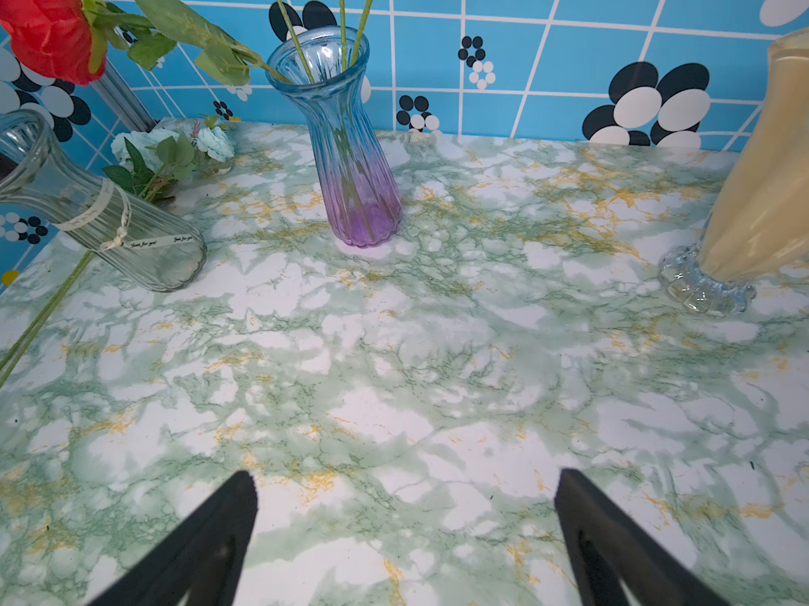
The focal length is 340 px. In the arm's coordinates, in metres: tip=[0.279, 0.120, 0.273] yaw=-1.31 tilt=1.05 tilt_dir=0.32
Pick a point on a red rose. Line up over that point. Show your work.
Red rose: pixel (49, 30)
Where the gripper would land: (427, 522)
Gap right in the picture ≈ -0.258 m
Gap up in the picture ≈ 0.278 m
Picture right, in the arm's axes = (cos(yaw), sin(yaw)) = (cos(-1.31), sin(-1.31)) = (0.258, -0.966)
Picture up, in the arm's axes = (-sin(yaw), cos(yaw)) = (0.966, 0.258)
Move = gap right · picture right + gap up · picture up = -0.258 · (0.258, -0.966) + 0.278 · (0.966, 0.258) = (0.202, 0.321) m
Goal = tip + move = (0.279, 0.120) + (0.202, 0.321) = (0.481, 0.441) m
Distance to move = √(0.202² + 0.321²) = 0.379 m
Lined up before moving (within 0.02 m)? 0.379 ≥ 0.02, so no
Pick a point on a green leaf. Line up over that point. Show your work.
Green leaf: pixel (153, 45)
Where the gripper would land: (427, 522)
Gap right in the picture ≈ -0.206 m
Gap up in the picture ≈ 0.305 m
Picture right, in the arm's axes = (cos(yaw), sin(yaw)) = (cos(-1.31), sin(-1.31)) = (0.258, -0.966)
Picture up, in the arm's axes = (-sin(yaw), cos(yaw)) = (0.966, 0.258)
Move = gap right · picture right + gap up · picture up = -0.206 · (0.258, -0.966) + 0.305 · (0.966, 0.258) = (0.241, 0.278) m
Goal = tip + move = (0.279, 0.120) + (0.241, 0.278) = (0.520, 0.398) m
Distance to move = √(0.241² + 0.278²) = 0.368 m
Lined up before moving (within 0.02 m)? 0.368 ≥ 0.02, so no
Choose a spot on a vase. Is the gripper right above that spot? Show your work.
Vase: pixel (363, 203)
Where the gripper would land: (427, 522)
Gap right in the picture ≈ -0.062 m
Gap up in the picture ≈ 0.310 m
Picture right, in the arm's axes = (cos(yaw), sin(yaw)) = (cos(-1.31), sin(-1.31)) = (0.258, -0.966)
Picture up, in the arm's axes = (-sin(yaw), cos(yaw)) = (0.966, 0.258)
Move = gap right · picture right + gap up · picture up = -0.062 · (0.258, -0.966) + 0.310 · (0.966, 0.258) = (0.283, 0.140) m
Goal = tip + move = (0.279, 0.120) + (0.283, 0.140) = (0.562, 0.260) m
Distance to move = √(0.283² + 0.140²) = 0.316 m
Lined up (within 0.02 m)? 0.316 ≥ 0.02, so no
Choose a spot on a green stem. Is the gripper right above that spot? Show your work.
Green stem: pixel (302, 55)
Where the gripper would land: (427, 522)
Gap right in the picture ≈ -0.101 m
Gap up in the picture ≈ 0.359 m
Picture right, in the arm's axes = (cos(yaw), sin(yaw)) = (cos(-1.31), sin(-1.31)) = (0.258, -0.966)
Picture up, in the arm's axes = (-sin(yaw), cos(yaw)) = (0.966, 0.258)
Move = gap right · picture right + gap up · picture up = -0.101 · (0.258, -0.966) + 0.359 · (0.966, 0.258) = (0.321, 0.190) m
Goal = tip + move = (0.279, 0.120) + (0.321, 0.190) = (0.600, 0.310) m
Distance to move = √(0.321² + 0.190²) = 0.373 m
Lined up (within 0.02 m)? 0.373 ≥ 0.02, so no
